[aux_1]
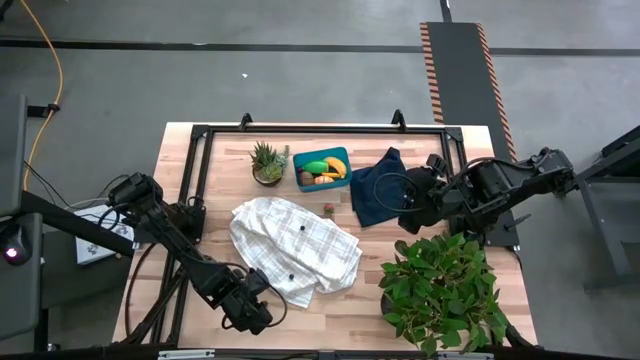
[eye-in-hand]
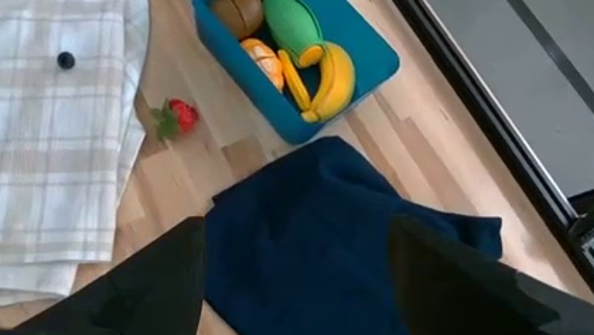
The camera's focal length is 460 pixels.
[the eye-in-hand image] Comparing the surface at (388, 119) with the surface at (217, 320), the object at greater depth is the surface at (388, 119).
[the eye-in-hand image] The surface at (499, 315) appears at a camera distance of 0.068 m.
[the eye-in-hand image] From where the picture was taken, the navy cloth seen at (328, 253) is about 0.415 m away.
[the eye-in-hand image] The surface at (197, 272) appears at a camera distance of 0.093 m.
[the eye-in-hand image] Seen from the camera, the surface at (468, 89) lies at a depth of 0.523 m.
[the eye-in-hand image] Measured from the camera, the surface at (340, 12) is 0.463 m away.
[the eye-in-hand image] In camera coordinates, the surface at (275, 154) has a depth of 0.449 m.
